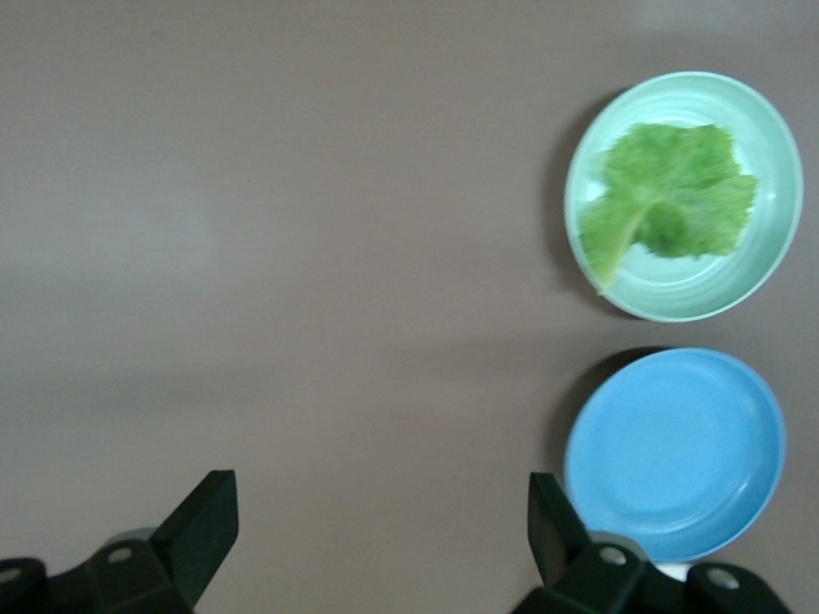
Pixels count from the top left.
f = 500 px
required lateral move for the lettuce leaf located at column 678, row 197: right
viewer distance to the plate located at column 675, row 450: 44.8 centimetres
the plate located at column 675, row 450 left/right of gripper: right
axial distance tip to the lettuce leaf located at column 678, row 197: 24.7 centimetres
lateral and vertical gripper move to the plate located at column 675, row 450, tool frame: right 24.8 centimetres and down 8.8 centimetres
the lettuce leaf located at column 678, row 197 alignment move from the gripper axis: right 22.4 centimetres and up 13.4 centimetres
